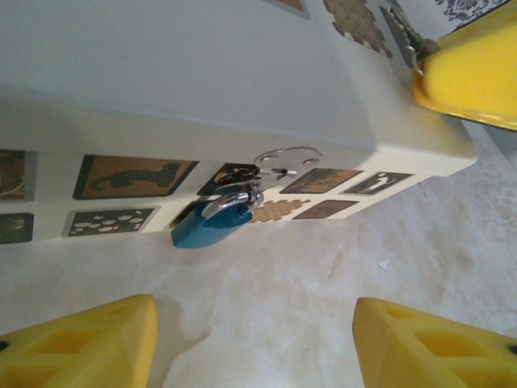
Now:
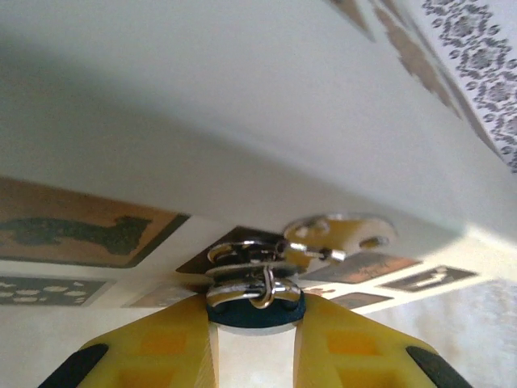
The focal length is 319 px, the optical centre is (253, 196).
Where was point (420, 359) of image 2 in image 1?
on the gripper
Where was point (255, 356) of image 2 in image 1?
[291, 253]
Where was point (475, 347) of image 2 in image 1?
[488, 259]
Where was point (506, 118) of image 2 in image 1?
hidden
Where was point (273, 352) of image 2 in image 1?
[305, 251]
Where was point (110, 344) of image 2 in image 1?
on the gripper
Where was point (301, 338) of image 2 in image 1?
on the gripper
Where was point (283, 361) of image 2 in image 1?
[314, 259]
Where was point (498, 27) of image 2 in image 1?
out of view
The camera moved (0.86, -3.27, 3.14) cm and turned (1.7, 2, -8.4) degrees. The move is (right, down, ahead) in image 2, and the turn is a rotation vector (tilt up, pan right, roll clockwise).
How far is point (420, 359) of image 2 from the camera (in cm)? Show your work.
Same point in image 1: it moves with the camera, so can't triangulate
Depth by eye: about 6.0 cm
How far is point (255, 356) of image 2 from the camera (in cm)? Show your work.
Same point in image 1: (291, 253)
Lens distortion: small
Corrected for the turn = (291, 253) rotated by (-1.7, -2, 8.4) degrees = (271, 267)
Shift in y = 267 - 356 = -89 px
Pixels from centre = 267 - 196 = 71 px
Depth = (focal length * move down - pixels from centre * move ahead) / shift = (319 * (-3.27) - 71 * 3.14) / (-89) = (-1043.13 - 222.94) / (-89) = -1266.07 / (-89) = 14.2 cm
